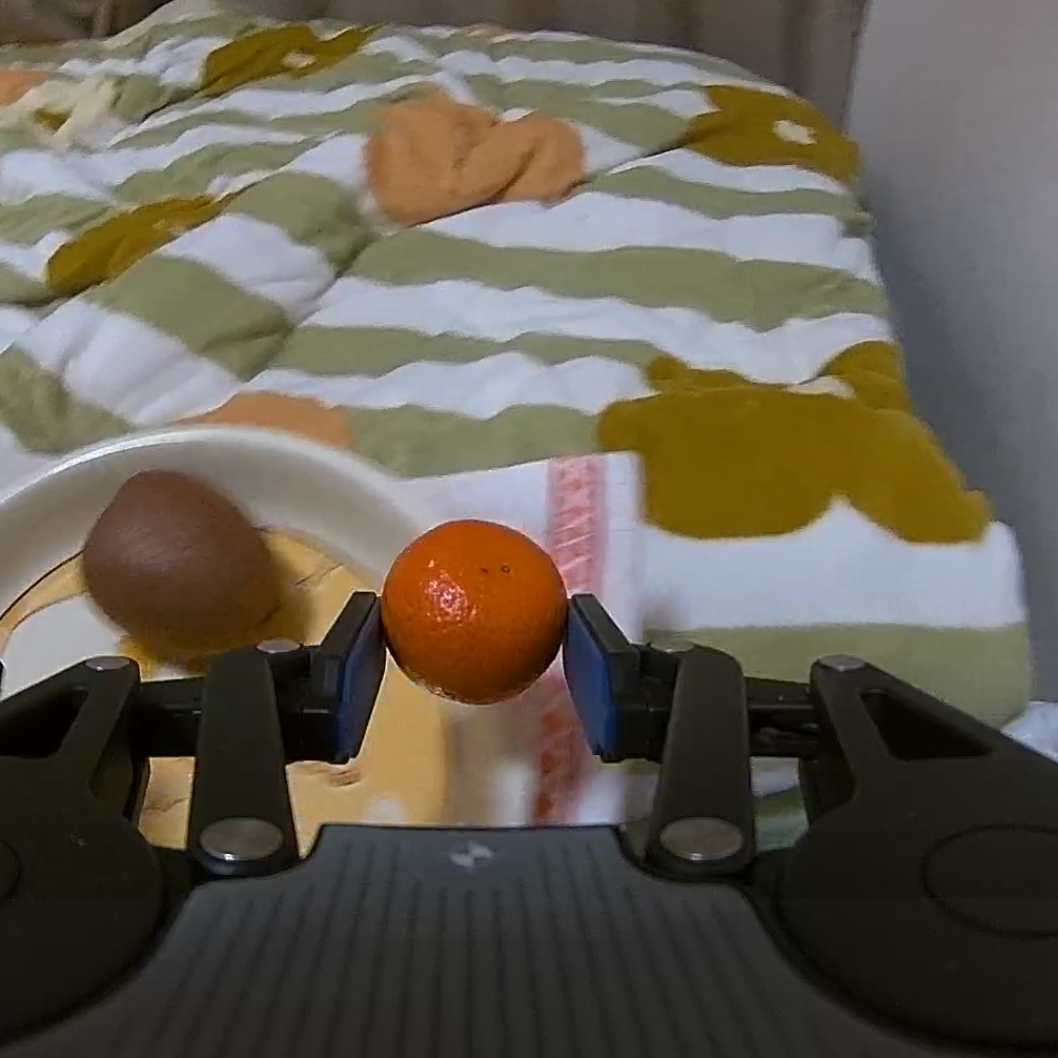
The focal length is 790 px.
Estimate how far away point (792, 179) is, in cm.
73.0
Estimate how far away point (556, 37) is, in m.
1.034
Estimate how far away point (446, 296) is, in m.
0.650
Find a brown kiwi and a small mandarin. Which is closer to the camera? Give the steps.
Brown kiwi: at (180, 569), depth ~ 20.4 cm
Small mandarin: at (471, 603), depth ~ 12.9 cm
Depths: 12.9 < 20.4
Closer to the camera: small mandarin
